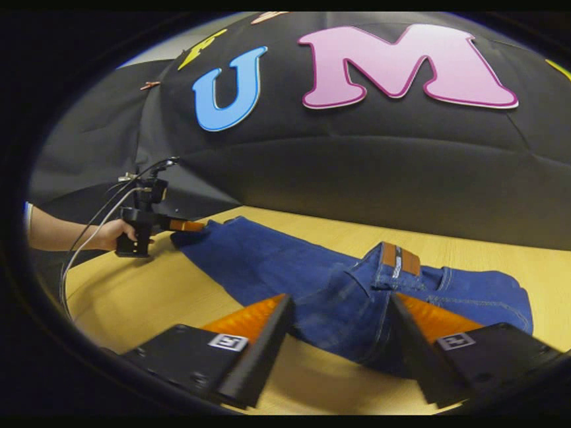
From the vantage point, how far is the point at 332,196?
465 millimetres

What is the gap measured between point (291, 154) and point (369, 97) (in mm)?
233

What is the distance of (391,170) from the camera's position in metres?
0.337

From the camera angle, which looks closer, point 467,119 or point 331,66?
point 467,119

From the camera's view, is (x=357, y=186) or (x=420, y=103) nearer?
(x=420, y=103)

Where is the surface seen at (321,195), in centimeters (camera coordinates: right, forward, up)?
(8.3, 48.6, 4.9)

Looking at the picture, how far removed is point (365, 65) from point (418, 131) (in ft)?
0.534

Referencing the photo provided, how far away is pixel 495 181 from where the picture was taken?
0.209m

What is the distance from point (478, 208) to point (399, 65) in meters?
0.320

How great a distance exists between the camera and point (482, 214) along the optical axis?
0.834 ft

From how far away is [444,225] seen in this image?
0.321 m

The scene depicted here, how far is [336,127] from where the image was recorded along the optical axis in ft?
1.174

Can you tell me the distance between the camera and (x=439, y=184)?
0.946 feet

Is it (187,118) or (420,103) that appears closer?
(420,103)

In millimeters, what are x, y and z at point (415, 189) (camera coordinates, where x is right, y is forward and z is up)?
(233, 325, 53)

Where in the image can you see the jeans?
(344,300)

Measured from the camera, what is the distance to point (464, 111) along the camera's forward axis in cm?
19.2

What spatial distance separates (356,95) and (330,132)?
0.326 feet
